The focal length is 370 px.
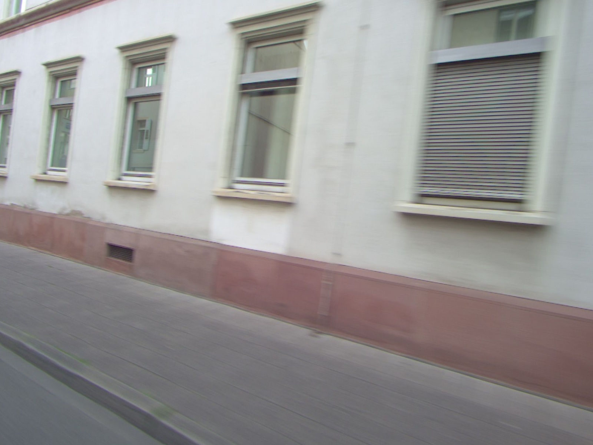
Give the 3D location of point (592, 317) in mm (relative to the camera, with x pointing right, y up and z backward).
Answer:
(2796, -866, -3450)

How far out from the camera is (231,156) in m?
5.97

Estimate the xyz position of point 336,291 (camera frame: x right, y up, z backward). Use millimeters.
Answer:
(519, -863, -4702)

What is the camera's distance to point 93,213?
7655 millimetres

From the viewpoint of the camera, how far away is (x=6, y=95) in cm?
1071

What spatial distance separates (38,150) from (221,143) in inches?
232

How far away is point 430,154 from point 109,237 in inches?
239

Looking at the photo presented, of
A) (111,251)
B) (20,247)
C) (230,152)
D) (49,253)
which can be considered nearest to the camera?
(230,152)

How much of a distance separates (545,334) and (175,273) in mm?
5209

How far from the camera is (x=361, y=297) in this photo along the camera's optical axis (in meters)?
4.52

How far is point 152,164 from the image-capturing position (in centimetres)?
789

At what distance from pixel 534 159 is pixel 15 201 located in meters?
11.2

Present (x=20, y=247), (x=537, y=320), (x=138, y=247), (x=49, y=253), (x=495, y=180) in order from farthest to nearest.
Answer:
(x=20, y=247) > (x=49, y=253) > (x=138, y=247) > (x=495, y=180) > (x=537, y=320)

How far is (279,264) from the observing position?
5.17 meters

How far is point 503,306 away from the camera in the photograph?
377 cm

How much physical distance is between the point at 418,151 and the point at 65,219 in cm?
754

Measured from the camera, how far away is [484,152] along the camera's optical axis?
412 cm

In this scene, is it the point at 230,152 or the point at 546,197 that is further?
the point at 230,152

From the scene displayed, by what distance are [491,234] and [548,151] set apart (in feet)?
3.13

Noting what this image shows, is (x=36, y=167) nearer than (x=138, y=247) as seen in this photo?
No

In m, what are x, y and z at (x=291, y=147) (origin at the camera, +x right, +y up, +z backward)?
(-0.09, 1.22, -6.26)

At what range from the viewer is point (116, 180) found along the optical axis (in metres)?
7.47

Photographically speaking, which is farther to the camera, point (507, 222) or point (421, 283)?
point (421, 283)
